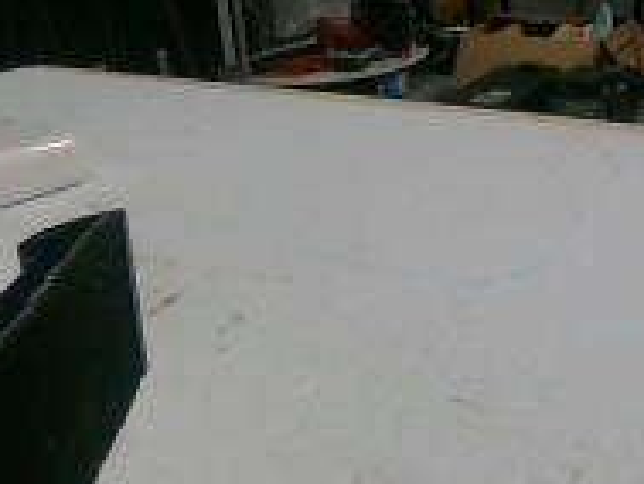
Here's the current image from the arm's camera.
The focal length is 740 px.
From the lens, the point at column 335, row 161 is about 42 cm away.
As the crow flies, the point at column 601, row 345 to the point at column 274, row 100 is 36 cm.
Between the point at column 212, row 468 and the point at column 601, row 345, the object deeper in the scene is the point at column 601, row 345.
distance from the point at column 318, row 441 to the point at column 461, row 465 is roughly 4 cm
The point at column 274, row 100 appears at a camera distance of 55 cm.
